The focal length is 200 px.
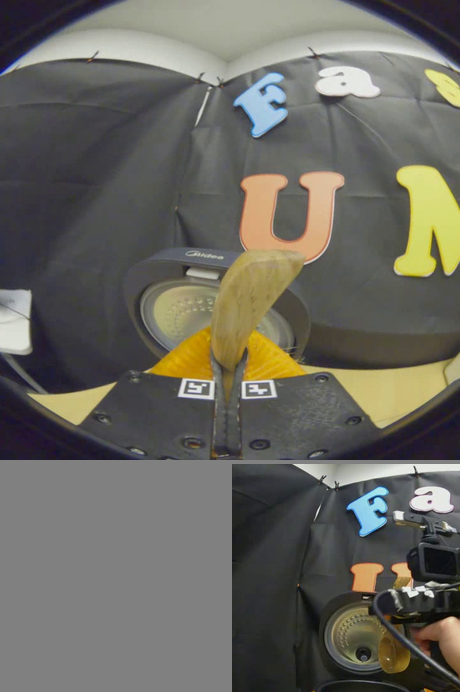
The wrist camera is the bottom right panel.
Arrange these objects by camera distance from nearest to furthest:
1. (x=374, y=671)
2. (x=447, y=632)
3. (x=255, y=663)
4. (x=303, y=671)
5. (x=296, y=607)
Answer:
(x=447, y=632) → (x=374, y=671) → (x=255, y=663) → (x=303, y=671) → (x=296, y=607)

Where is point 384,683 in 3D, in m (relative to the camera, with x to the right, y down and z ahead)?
(0.083, 0.270, 0.384)

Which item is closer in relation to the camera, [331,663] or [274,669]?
[331,663]

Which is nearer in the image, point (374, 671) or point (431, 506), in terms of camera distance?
point (374, 671)

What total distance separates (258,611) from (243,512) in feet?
1.79

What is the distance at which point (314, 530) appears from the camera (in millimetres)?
1132

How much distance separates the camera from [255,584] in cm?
83.8

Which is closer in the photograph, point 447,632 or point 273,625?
point 447,632

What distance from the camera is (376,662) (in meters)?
0.42

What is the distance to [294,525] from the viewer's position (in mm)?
1063

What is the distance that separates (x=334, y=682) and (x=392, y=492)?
3.676 ft

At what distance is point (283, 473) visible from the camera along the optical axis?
1.01 meters

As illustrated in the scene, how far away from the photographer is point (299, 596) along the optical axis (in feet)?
3.14

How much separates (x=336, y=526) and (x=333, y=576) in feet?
1.23

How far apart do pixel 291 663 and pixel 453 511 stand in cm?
113.5

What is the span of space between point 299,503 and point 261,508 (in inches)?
10.69

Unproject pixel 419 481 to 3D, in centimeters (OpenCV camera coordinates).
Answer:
(39.6, -68.0, 99.4)

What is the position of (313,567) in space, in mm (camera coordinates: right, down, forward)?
(-165, -64, 998)

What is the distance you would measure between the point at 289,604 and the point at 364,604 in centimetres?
60.7

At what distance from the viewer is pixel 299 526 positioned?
108.4 centimetres

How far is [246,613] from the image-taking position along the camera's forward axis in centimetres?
78.5

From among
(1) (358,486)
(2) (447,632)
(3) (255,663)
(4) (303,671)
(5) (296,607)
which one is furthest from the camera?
(1) (358,486)

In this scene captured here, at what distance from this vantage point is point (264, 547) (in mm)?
907
